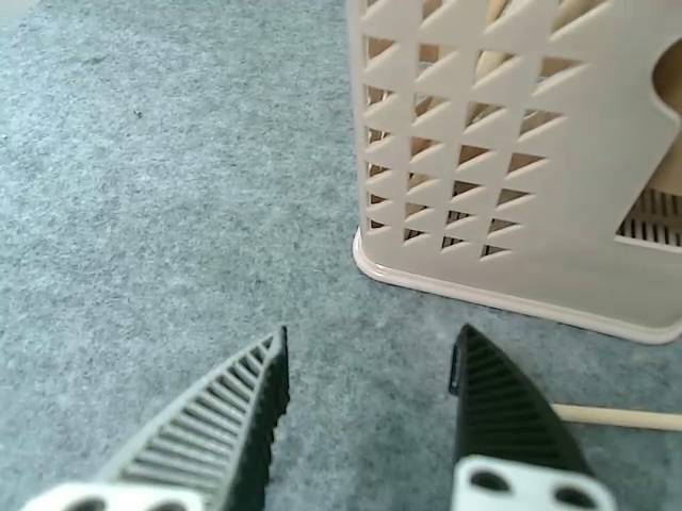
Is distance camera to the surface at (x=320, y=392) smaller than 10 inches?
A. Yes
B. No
A
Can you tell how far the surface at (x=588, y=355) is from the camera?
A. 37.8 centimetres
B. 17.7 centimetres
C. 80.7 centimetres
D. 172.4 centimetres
B
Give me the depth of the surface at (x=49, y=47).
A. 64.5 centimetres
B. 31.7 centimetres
B
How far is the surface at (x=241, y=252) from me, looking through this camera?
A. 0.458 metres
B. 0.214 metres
B
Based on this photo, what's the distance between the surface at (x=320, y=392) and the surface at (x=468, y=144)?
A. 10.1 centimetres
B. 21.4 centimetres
A
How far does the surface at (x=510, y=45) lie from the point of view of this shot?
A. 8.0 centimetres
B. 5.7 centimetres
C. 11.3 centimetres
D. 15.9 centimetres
C
